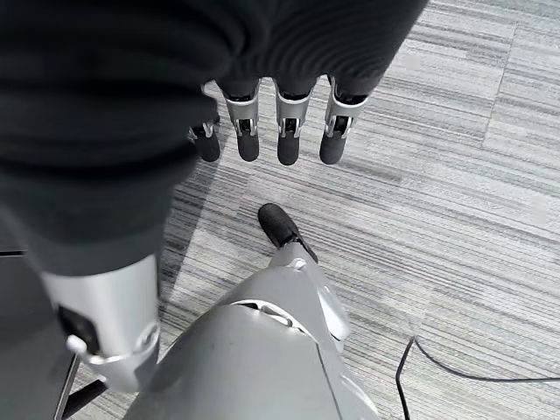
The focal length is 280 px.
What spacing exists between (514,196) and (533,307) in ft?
0.689

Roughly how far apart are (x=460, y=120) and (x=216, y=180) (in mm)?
529

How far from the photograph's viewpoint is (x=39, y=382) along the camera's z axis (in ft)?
1.237

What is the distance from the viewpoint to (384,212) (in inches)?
22.46

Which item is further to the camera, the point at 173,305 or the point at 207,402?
the point at 173,305

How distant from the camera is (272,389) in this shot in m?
0.074

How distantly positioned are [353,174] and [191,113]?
0.569m

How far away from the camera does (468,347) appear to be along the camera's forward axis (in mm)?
523

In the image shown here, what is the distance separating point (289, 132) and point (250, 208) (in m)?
0.461

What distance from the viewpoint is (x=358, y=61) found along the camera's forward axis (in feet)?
0.288

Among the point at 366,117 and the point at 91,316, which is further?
the point at 366,117

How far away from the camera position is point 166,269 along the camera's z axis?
0.647 meters

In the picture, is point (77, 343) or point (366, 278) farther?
point (366, 278)

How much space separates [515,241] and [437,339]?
236 mm

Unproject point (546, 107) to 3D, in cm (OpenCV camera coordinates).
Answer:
(55.1, -22.9, 54.0)

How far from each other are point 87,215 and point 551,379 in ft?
2.518

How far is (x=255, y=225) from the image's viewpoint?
617 mm

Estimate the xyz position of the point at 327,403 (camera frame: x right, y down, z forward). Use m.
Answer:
(0.017, 0.050, 0.077)

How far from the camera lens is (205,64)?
2.39 inches

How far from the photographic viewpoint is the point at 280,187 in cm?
61.6

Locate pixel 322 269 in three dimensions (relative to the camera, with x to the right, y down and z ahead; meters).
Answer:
(0.117, 0.096, 0.580)
